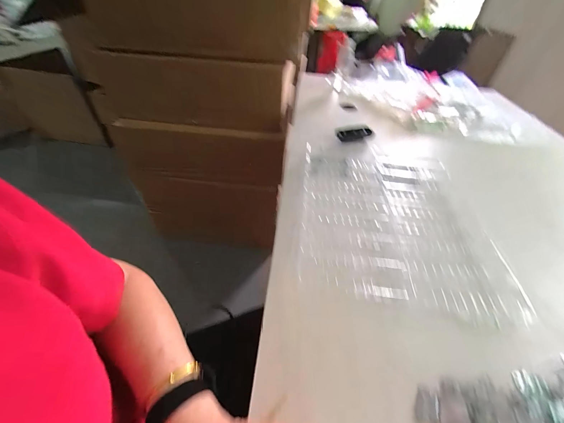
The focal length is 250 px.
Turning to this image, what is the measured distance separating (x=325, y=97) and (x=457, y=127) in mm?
458

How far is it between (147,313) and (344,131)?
2.160 feet

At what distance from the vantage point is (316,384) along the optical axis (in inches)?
12.05

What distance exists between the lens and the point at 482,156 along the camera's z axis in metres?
0.691

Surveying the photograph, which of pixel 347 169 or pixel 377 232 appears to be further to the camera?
pixel 347 169

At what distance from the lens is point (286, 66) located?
808mm

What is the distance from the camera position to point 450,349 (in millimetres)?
331

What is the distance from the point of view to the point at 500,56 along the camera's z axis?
1.903m

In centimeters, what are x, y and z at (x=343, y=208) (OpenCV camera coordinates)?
(12.6, -0.7, 51.9)

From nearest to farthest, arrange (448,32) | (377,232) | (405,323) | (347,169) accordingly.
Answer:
(405,323)
(377,232)
(347,169)
(448,32)

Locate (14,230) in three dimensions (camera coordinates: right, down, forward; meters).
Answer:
(-0.198, 0.014, 0.186)

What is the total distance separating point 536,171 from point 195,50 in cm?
101.8

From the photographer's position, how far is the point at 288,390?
11.70 inches

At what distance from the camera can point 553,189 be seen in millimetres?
609

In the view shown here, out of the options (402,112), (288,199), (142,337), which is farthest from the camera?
(402,112)

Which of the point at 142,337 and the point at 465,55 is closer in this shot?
the point at 142,337

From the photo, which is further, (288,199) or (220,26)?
(220,26)

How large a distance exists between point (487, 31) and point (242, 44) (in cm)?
220.6

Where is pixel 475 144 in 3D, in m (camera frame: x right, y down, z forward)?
(0.587, -0.204, 0.762)

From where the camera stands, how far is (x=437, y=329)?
1.127 ft

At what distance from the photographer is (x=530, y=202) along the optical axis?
55.0 centimetres

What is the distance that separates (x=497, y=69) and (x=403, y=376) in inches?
103.61

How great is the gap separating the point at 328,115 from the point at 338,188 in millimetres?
454
